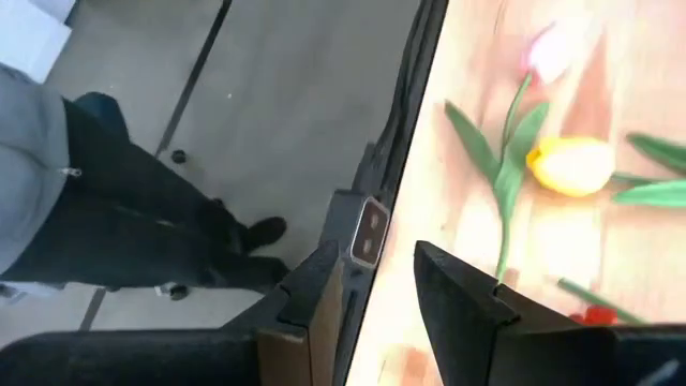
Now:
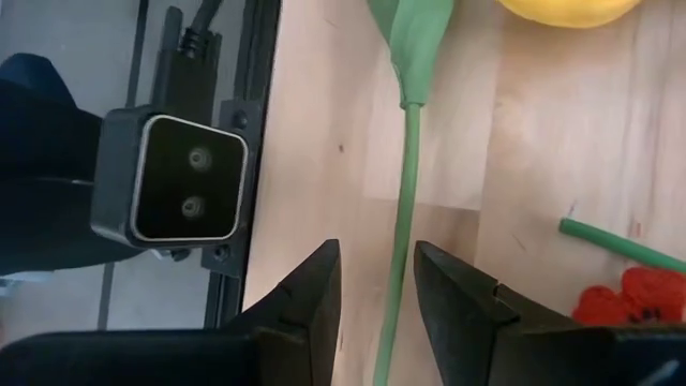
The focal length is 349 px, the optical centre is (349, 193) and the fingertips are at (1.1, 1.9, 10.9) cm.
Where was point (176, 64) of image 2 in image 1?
[367, 171]
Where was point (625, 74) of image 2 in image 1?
[590, 219]
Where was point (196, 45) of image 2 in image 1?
[374, 162]
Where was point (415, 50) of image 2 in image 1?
[508, 192]
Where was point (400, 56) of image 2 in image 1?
[500, 193]
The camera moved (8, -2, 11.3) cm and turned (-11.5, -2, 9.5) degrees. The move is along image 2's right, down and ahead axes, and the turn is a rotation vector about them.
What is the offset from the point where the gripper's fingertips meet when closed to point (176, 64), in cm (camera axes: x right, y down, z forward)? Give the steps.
Same point in image 1: (367, 171)
Lens distortion: small
With the camera's turn undone = (367, 171) rotated by (11.5, 2, -9.5) degrees = (370, 95)
Parallax in x = 370 - 176 = 194 px
Pixels from centre = 370 - 349 = 21 px
Depth = (focal length * move right - pixels from centre * move ahead) / parallax = (349 * 8 - 21 * 11.3) / 194 = (2792 - 237.3) / 194 = 2554.7 / 194 = 13.2 cm
Right of the camera = (x - centre x) * depth / focal length = (176 - 349) * 13.2 / 349 = -6.5 cm
Down from the camera = (y - centre y) * depth / focal length = (64 - 193) * 13.2 / 349 = -4.9 cm
Offset = (right, down, depth) - fingertips = (-6.5, -4.9, 13.2) - (1.1, 1.9, 10.9) = (-7.6, -6.8, 2.3) cm
Between the fingers? no
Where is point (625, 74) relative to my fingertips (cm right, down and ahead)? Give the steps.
Same point in image 1: (590, 219)
Lens distortion: small
With the camera's turn undone = (590, 219) rotated by (11.5, 2, -9.5) degrees = (608, 106)
Parallax in y = 106 - 74 = 32 px
Pixels from centre = 106 - 193 = -87 px
Depth = (focal length * move down - pixels from centre * move ahead) / parallax = (349 * (-2) - (-87) * 11.3) / 32 = (-698 - (-983.1)) / 32 = 285.1 / 32 = 8.9 cm
Right of the camera = (x - centre x) * depth / focal length = (625 - 349) * 8.9 / 349 = 7.0 cm
Down from the camera = (y - centre y) * depth / focal length = (74 - 193) * 8.9 / 349 = -3.0 cm
Offset = (right, down, depth) - fingertips = (7.0, -3.0, 8.9) - (1.1, 1.9, 10.9) = (5.9, -4.9, -2.0) cm
Between the fingers? no
